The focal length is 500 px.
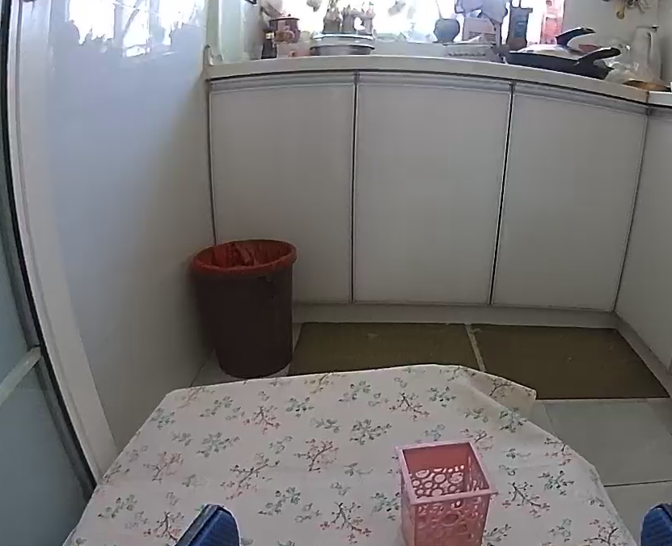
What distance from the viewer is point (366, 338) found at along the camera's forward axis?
1384 mm

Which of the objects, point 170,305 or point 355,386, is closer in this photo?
point 355,386

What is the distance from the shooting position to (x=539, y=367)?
1202mm

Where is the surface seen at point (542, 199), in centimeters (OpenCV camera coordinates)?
(54.3, -21.5, 126.2)

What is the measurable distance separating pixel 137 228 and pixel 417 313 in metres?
0.83

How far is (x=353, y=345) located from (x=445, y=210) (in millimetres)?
439

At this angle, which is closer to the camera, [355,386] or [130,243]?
[355,386]

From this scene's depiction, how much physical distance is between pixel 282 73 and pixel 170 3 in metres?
0.37

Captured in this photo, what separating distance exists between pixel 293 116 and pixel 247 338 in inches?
22.41

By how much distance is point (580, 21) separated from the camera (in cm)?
153.0

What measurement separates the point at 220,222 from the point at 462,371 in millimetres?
889

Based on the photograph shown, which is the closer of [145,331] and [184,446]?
[184,446]

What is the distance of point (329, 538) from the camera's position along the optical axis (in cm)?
45.0

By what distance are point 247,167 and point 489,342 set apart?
32.35 inches

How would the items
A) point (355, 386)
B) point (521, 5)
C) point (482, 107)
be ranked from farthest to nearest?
1. point (521, 5)
2. point (482, 107)
3. point (355, 386)

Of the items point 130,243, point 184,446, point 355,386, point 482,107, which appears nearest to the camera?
point 184,446

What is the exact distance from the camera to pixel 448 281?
1.38 m

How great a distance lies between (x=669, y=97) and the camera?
1.00m

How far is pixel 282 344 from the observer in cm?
124.6

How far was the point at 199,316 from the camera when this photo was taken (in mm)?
1281

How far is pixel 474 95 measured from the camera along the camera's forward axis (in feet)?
3.91

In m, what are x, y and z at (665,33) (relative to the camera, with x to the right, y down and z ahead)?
(1.114, -0.963, 1.393)

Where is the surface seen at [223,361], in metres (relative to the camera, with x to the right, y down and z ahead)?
(-0.292, 0.216, 1.248)
